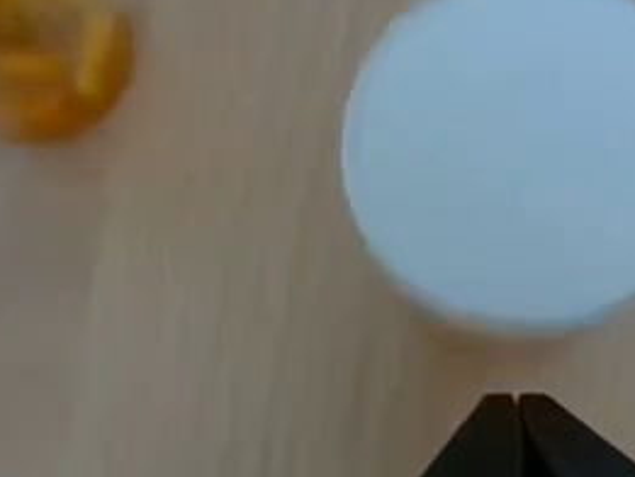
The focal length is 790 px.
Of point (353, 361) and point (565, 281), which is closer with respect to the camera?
point (565, 281)

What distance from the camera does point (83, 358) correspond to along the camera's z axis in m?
0.162

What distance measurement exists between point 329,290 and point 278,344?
1.4 cm

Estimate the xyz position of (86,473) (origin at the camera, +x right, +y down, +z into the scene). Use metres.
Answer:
(-0.044, 0.045, 0.157)

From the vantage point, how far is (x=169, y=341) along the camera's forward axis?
16.0 centimetres

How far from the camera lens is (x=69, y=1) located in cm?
15.6

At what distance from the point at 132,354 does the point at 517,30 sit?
10.2cm

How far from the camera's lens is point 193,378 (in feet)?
0.517

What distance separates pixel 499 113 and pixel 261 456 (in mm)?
89

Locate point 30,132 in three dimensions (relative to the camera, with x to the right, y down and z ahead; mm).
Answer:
(-55, -20, 169)

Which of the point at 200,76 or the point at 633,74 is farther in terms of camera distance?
the point at 200,76

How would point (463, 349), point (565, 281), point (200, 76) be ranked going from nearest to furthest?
1. point (565, 281)
2. point (463, 349)
3. point (200, 76)

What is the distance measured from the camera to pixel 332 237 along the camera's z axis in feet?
0.522

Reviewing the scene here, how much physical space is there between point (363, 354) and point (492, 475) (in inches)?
3.05

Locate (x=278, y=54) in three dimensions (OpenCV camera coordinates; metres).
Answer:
(-0.007, -0.038, 0.170)

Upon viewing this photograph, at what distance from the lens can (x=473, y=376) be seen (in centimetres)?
14.8

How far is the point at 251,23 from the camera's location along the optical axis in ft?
0.565

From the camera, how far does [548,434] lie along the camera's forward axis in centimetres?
8.6

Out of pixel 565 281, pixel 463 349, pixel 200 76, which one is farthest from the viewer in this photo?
pixel 200 76

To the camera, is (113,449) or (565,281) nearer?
(565,281)

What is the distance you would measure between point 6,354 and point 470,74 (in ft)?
0.376

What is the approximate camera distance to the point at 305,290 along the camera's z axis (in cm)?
15.8

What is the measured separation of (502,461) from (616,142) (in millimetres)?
39
